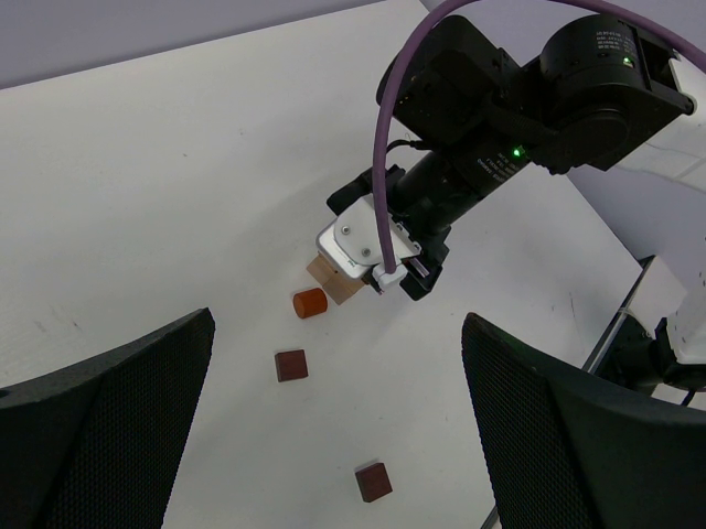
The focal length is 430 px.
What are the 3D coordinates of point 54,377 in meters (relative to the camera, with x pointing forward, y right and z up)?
(0.088, -0.061, -0.023)

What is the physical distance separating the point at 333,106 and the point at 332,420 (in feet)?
1.456

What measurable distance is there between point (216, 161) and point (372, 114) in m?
0.268

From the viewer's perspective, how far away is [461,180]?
1.031 ft

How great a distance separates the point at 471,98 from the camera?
26.6cm

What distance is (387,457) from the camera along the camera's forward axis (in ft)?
1.553

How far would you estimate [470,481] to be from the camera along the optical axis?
1.650 ft

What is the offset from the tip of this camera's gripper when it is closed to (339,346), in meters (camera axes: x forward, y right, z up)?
(0.351, -0.008, -0.074)

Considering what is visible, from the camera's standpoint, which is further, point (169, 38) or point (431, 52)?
point (169, 38)

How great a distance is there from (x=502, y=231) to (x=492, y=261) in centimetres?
6.5

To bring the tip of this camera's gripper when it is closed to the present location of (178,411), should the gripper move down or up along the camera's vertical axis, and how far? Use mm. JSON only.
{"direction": "down", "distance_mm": 23}

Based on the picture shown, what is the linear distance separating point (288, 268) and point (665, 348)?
0.517 meters

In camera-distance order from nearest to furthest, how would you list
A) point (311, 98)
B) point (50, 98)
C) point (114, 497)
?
point (114, 497) → point (50, 98) → point (311, 98)

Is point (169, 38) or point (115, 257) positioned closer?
point (115, 257)

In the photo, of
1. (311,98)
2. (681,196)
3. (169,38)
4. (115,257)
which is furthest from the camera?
(681,196)

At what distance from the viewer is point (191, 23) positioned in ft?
1.805

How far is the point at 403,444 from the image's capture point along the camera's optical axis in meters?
0.486

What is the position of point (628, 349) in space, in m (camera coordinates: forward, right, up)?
(0.653, 0.423, -0.126)

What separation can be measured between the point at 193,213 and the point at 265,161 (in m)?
0.121

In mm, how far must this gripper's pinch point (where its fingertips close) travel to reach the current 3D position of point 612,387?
87

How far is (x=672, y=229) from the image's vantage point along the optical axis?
79.1 centimetres

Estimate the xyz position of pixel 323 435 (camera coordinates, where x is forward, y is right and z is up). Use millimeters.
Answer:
(454, -29, -178)

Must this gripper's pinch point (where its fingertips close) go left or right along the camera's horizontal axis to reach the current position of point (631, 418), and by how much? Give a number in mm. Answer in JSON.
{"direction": "right", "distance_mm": 46}

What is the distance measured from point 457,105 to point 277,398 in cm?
33.1

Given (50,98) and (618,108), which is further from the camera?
(50,98)

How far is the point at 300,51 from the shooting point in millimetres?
660

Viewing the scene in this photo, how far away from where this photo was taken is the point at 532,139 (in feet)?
0.867
